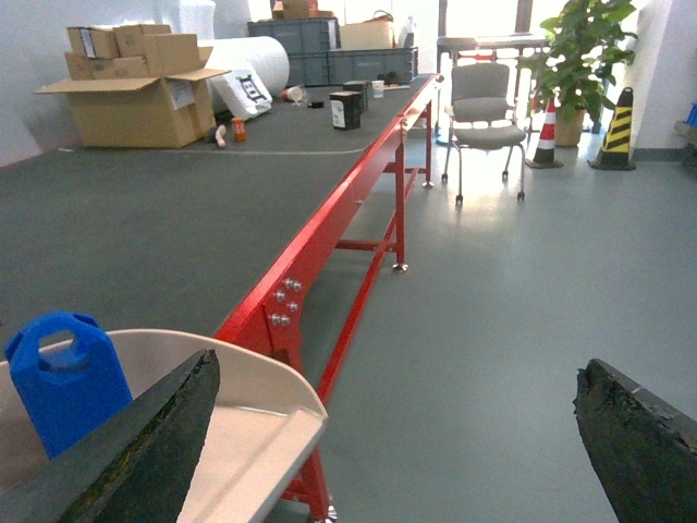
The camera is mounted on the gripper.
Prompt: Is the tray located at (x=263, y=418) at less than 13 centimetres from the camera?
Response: no

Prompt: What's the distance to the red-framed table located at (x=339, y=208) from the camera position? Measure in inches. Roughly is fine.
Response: 42 inches

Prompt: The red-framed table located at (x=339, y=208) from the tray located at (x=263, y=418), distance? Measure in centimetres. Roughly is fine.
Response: 84 centimetres

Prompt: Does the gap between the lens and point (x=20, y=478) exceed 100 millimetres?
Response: yes

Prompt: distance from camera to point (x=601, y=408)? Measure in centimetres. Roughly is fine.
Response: 9 centimetres

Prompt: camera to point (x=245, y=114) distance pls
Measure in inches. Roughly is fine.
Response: 80 inches

